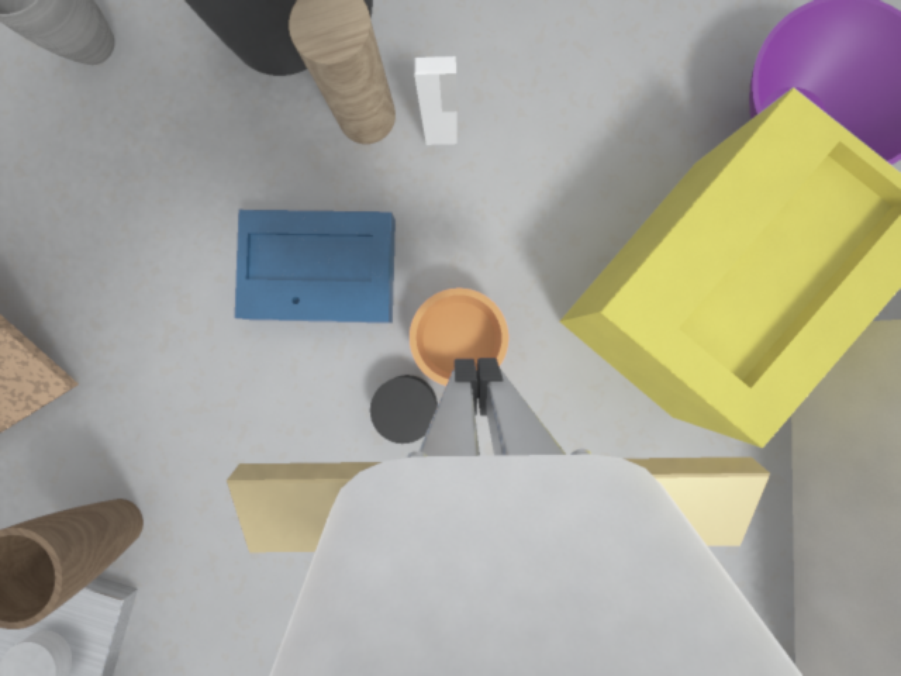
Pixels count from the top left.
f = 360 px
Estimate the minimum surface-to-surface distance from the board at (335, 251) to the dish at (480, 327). ~1.5cm
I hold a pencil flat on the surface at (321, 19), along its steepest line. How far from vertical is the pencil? ~90 deg
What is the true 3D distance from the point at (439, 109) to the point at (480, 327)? ~11.9cm
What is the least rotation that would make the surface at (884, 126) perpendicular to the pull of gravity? ~50 deg
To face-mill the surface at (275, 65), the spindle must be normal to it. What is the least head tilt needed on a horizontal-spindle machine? ~8 deg
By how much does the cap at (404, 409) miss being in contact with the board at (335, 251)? ~3.2cm
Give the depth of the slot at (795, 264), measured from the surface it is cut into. ~0.7cm
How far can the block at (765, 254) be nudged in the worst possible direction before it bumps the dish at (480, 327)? ~3.4cm
